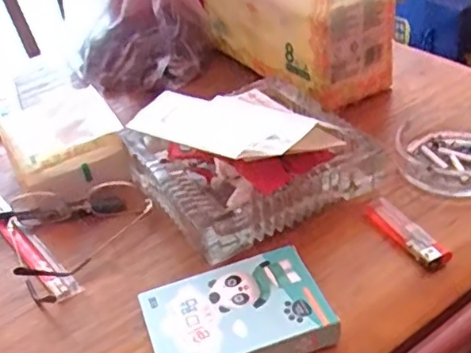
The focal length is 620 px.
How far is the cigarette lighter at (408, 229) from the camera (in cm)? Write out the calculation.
Opposite edges: (369, 204), (444, 265)
Physical size ≈ 7.6 cm
Size in the image = √((444 - 369)² + (265 - 204)²) = 97 px
Distance from the camera = focal length × physical size / size in the image = 620 × 7.6 / 97 = 48.6 cm
